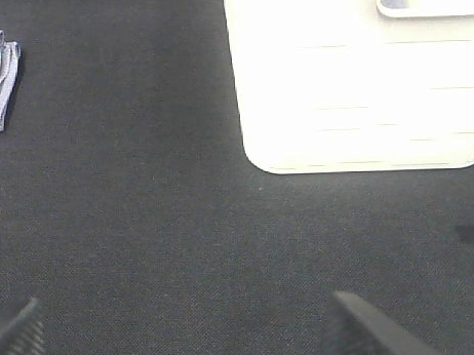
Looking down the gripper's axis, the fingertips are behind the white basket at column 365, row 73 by 0.273 meters.
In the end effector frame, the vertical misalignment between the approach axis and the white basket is 0.025 meters up.
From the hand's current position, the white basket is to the right.
